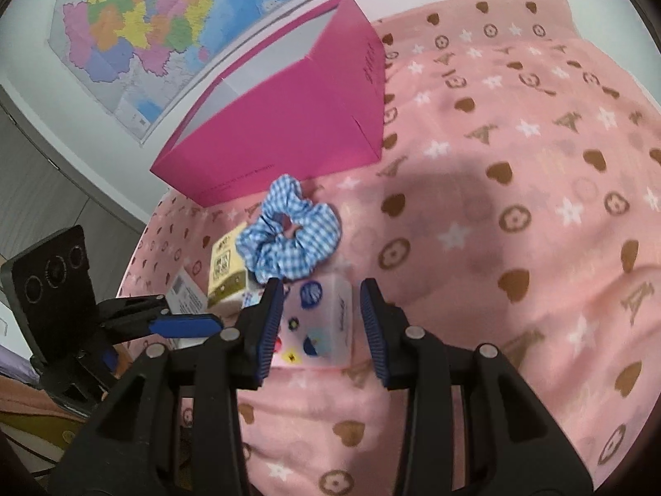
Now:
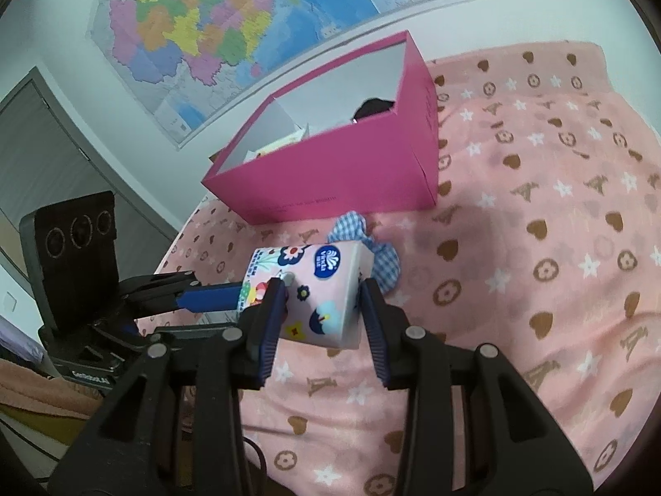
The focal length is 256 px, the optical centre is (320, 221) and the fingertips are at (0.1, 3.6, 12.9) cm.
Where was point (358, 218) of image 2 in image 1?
[290, 180]
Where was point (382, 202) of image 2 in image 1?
[322, 164]
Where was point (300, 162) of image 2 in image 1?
[231, 131]
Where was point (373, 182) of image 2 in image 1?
[305, 141]
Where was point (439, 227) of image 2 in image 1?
[384, 182]
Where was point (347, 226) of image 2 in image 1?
[279, 191]
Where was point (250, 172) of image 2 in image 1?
[187, 151]
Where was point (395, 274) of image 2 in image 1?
[333, 238]
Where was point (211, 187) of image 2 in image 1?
[160, 173]
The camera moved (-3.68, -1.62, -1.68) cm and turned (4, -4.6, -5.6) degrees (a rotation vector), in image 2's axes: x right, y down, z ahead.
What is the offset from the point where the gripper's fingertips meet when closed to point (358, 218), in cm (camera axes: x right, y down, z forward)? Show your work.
Same point in image 1: (290, 180)
Lens distortion: small
Corrected for the turn = (290, 180) rotated by (-4, 4.6, 5.6) degrees = (314, 197)
Parallax in x = 314 - 358 = -44 px
Pixels from centre = 314 - 320 = -6 px
Depth = (focal length * move right - pixels from centre * move ahead) / parallax = (256 * (-3.68) - (-6) * (-1.68)) / (-44) = (-942.08 - 10.08) / (-44) = -952.16 / (-44) = 21.6 cm
Right of the camera = (x - centre x) * depth / focal length = (358 - 320) * 21.6 / 256 = 3.2 cm
Down from the camera = (y - centre y) * depth / focal length = (218 - 221) * 21.6 / 256 = -0.3 cm
Offset = (right, down, depth) - fingertips = (3.2, -0.3, 21.6) - (0.1, 3.6, 12.9) = (3.1, -3.9, 8.7) cm
Would closing now pinch that exact spot? no
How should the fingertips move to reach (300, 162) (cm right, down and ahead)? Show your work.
Same point in image 1: (231, 131)
Lens distortion: too large to triangulate
Depth ≈ 22.9 cm
Right of the camera = (x - centre x) * depth / focal length = (300 - 320) * 22.9 / 256 = -1.8 cm
Down from the camera = (y - centre y) * depth / focal length = (162 - 221) * 22.9 / 256 = -5.3 cm
Offset = (right, down, depth) - fingertips = (-1.8, -5.3, 22.9) - (0.1, 3.6, 12.9) = (-1.9, -8.9, 10.0) cm
Would closing now pinch that exact spot? no
